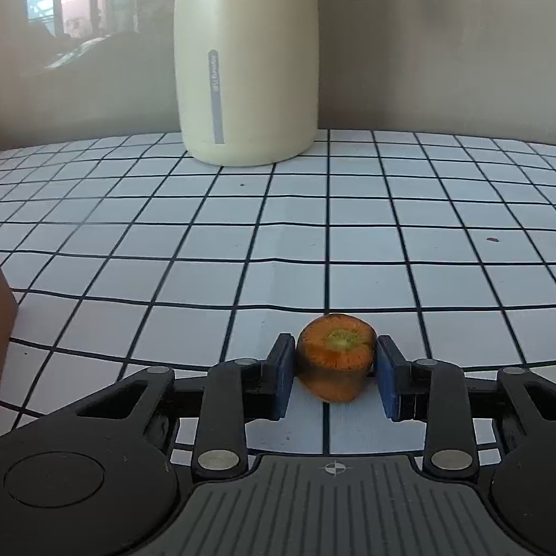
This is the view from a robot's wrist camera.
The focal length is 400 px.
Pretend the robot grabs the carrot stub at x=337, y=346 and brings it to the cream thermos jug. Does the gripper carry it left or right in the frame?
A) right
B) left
B
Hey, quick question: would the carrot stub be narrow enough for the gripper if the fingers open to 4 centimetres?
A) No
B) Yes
B
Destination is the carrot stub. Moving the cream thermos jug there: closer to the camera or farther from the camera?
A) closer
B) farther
A
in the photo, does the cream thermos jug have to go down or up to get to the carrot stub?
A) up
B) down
B
